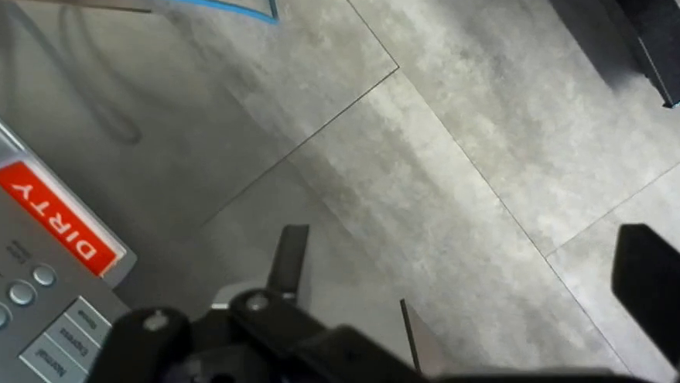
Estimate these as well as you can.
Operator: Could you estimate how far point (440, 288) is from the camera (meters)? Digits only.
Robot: 1.084
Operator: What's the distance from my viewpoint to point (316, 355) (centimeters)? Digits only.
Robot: 9.3
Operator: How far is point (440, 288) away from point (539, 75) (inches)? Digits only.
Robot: 17.1
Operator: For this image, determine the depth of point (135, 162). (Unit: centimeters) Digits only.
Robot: 51.0
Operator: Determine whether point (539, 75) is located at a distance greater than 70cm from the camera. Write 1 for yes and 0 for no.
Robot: 1
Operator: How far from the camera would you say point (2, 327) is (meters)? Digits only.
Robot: 0.236
